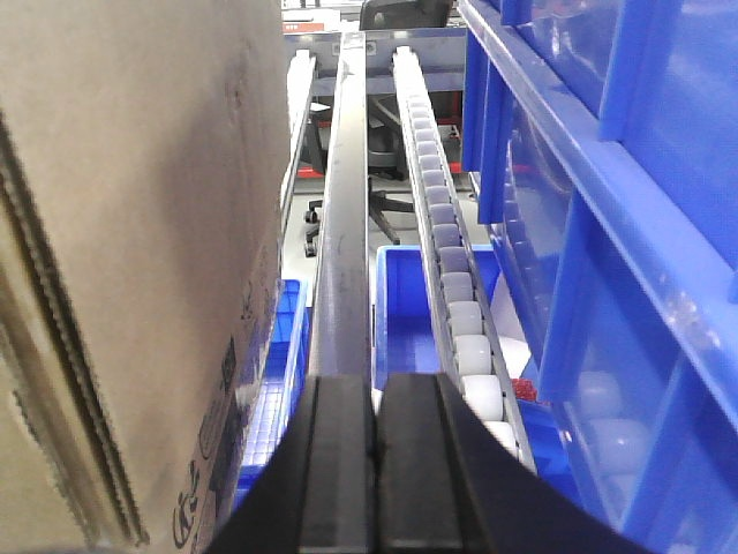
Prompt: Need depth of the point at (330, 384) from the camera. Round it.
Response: That's 10 centimetres.

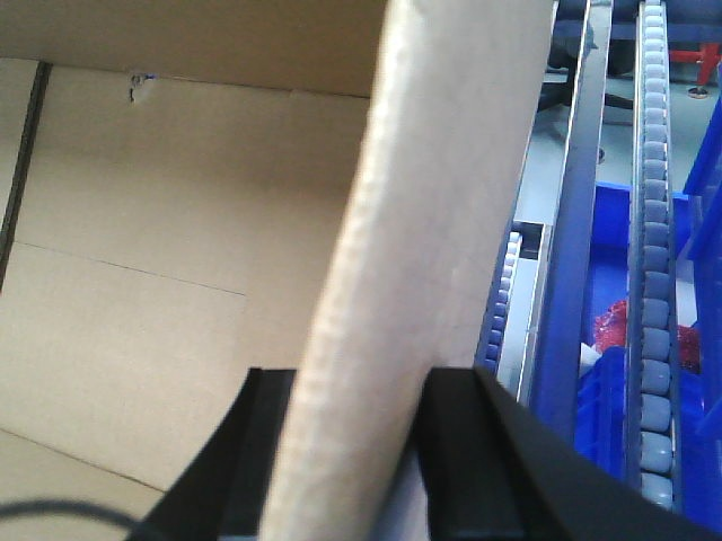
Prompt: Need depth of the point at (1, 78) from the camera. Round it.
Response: That's 42 centimetres.

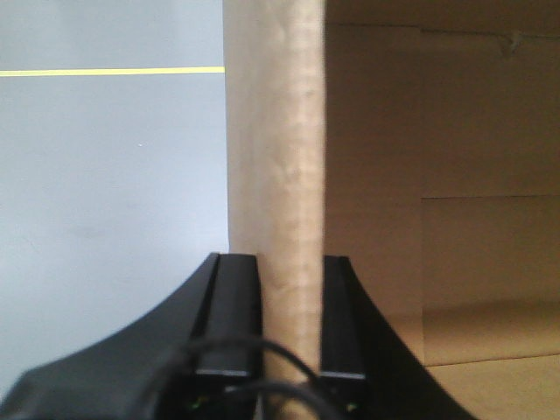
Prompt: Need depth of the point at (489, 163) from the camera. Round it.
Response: That's 35 centimetres.

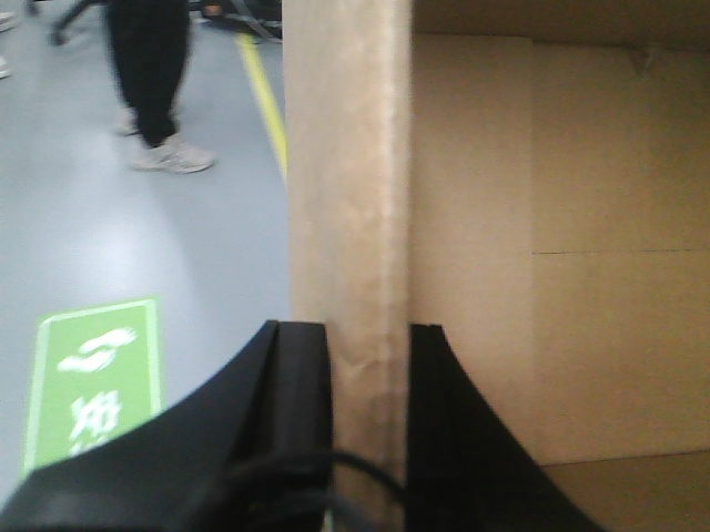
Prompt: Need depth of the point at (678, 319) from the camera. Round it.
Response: That's 35 centimetres.

